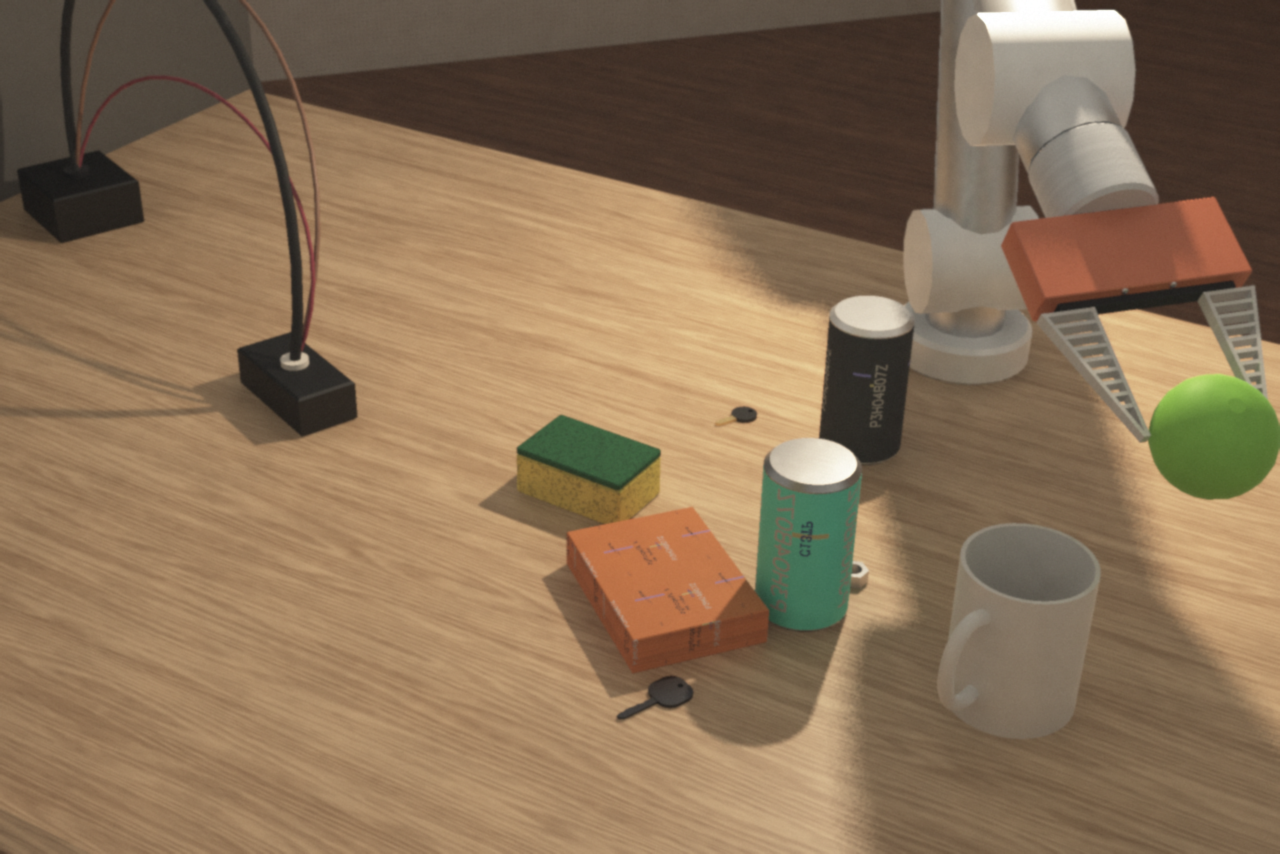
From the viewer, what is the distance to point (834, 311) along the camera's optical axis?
53.33 inches

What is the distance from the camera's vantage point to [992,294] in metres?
1.476

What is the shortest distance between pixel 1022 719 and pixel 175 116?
127.7 cm

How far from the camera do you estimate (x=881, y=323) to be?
1338mm

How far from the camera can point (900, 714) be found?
1.136 metres

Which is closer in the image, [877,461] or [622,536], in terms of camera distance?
[622,536]

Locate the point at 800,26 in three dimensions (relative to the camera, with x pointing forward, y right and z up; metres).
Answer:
(4.207, 0.386, 0.964)

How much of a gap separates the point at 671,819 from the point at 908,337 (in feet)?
1.515

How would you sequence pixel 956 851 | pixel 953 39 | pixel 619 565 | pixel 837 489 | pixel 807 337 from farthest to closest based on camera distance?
pixel 807 337
pixel 953 39
pixel 619 565
pixel 837 489
pixel 956 851

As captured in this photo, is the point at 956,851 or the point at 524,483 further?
the point at 524,483

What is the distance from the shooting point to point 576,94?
378.7cm

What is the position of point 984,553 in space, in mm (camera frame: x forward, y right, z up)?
(1138, 224, -82)

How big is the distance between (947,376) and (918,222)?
13.4 cm

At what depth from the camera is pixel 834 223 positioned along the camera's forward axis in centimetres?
324.4

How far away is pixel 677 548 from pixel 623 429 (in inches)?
8.39

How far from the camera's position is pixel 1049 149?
3.774 ft

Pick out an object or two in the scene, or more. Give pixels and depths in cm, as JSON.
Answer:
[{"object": "box", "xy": [665, 589], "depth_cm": 119.8}]

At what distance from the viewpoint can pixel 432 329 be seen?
1.572 meters
